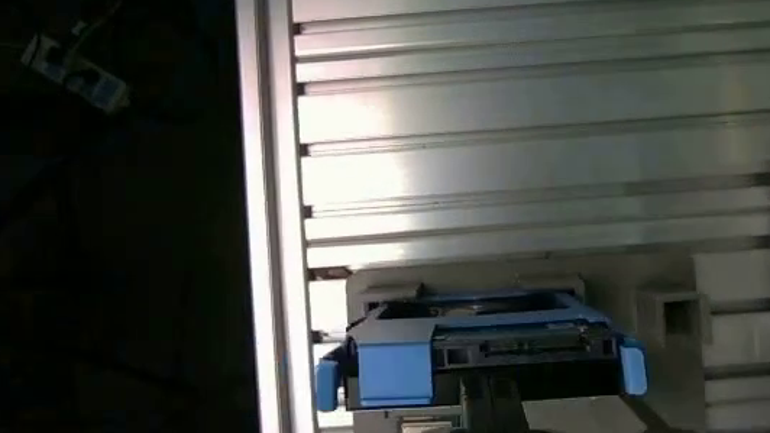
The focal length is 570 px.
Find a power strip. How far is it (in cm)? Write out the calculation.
Location: (68, 70)
Edges: (27, 45), (127, 104)
Size in the image = sqrt((127 - 27)**2 + (104 - 45)**2) = 116 px
Physical size ~ 24.4 cm
Depth = focal length * physical size / size in the image = 570 * 24.4 / 116 = 119.9 cm
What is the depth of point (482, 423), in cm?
12.7
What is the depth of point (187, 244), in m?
1.191
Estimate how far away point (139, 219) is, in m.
1.193
